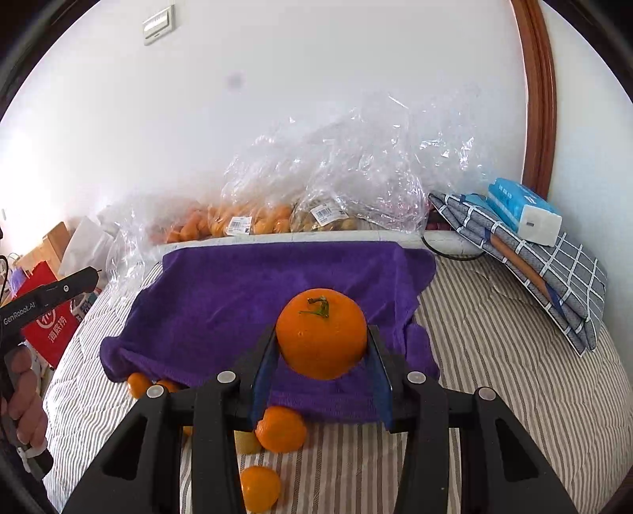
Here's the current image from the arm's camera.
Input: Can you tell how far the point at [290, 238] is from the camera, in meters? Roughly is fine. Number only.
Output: 0.34
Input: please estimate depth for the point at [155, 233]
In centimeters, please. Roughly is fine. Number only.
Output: 38
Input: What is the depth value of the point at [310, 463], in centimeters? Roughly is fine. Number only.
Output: 15
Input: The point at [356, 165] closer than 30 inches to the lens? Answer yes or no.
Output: yes
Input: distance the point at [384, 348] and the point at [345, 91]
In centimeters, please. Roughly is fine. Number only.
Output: 43
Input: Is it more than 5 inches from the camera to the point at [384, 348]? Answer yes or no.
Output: no
